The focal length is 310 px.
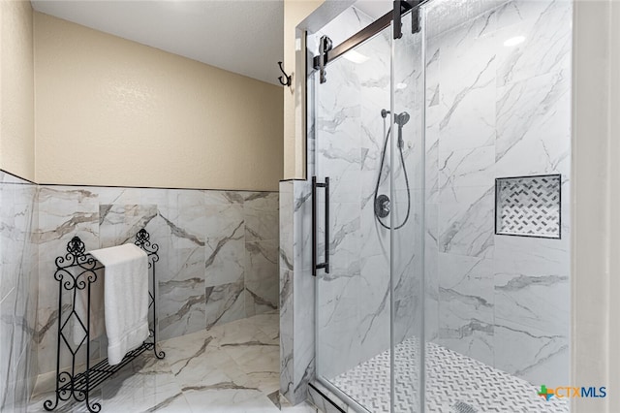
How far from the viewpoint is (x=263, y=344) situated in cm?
244

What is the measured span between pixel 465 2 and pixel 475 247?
129 cm

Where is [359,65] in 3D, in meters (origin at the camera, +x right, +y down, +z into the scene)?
(0.26, -0.74, 1.62)

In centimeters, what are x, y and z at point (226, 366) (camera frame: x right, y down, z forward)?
(-57, 110, 210)

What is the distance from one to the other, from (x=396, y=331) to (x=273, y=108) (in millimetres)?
2519

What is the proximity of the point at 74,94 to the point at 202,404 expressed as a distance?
2.14 meters

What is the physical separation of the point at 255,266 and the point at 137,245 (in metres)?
1.07

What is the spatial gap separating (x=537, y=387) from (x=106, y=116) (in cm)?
315

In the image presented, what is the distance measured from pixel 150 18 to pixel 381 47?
1568 millimetres

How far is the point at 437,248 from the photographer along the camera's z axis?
4.99 ft

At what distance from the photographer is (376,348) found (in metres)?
1.60

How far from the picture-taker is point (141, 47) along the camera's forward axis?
2334 mm

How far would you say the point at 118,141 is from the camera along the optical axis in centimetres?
224

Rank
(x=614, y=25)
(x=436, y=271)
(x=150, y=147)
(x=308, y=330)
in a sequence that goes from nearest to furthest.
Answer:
(x=614, y=25) < (x=436, y=271) < (x=308, y=330) < (x=150, y=147)

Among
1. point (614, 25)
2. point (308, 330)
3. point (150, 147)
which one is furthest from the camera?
point (150, 147)

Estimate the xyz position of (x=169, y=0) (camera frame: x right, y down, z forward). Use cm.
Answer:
(-85, -124, 185)

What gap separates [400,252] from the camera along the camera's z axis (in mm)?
1243

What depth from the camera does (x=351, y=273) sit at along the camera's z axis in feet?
5.63

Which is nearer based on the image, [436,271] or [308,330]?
[436,271]

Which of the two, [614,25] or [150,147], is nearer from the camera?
[614,25]

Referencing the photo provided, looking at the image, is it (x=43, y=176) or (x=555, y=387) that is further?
(x=43, y=176)

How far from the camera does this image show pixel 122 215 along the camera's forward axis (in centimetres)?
227

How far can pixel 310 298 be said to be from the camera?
1.80 m
